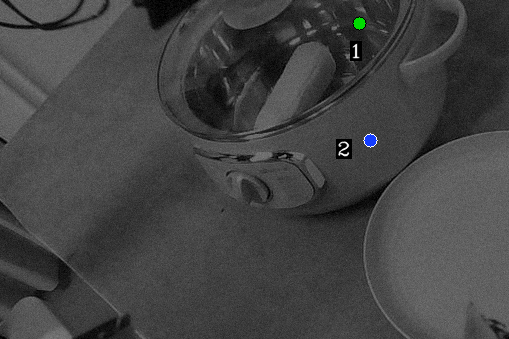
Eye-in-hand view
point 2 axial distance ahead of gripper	26.6 cm.
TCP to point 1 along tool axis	40.2 cm.
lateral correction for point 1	Right.
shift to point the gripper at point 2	5.3 cm to the right and 0.4 cm up.
